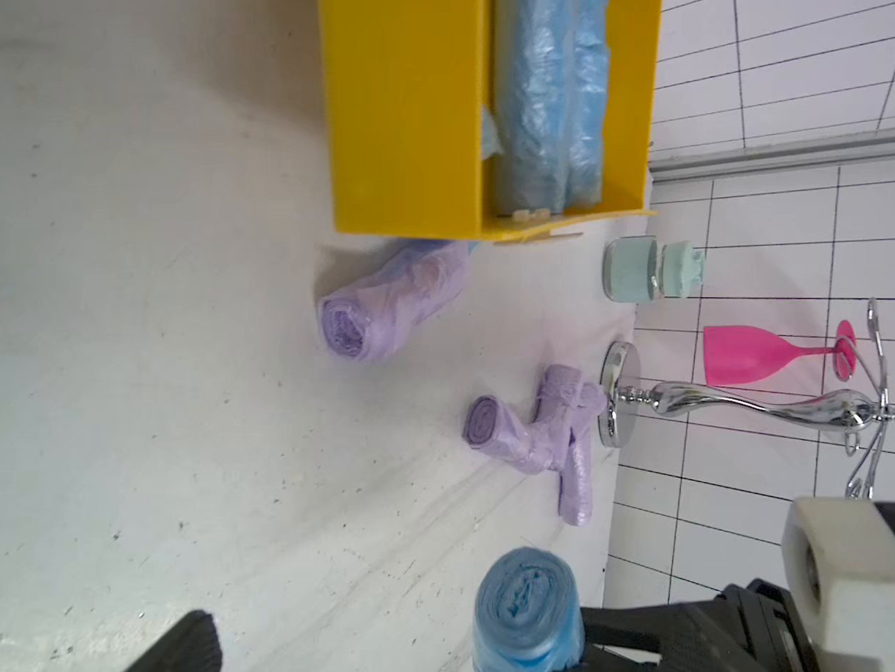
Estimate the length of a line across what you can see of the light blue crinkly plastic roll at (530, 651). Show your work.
Real span ≈ 3.8 cm
Opposite edges: (474, 650), (581, 653)
Span in the image = sqrt((581 - 474)^2 + (653 - 650)^2) = 107 px
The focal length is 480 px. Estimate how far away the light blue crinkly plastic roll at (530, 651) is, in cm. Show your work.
Depth = focal length * real span / span in the image = 480 * 3.8 / 107 = 17.0 cm
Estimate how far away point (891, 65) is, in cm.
56.0
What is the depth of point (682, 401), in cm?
64.5
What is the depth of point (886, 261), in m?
0.657
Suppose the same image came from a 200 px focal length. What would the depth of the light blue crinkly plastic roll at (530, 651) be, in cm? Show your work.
Depth = focal length * real span / span in the image = 200 * 3.8 / 107 = 7.1 cm
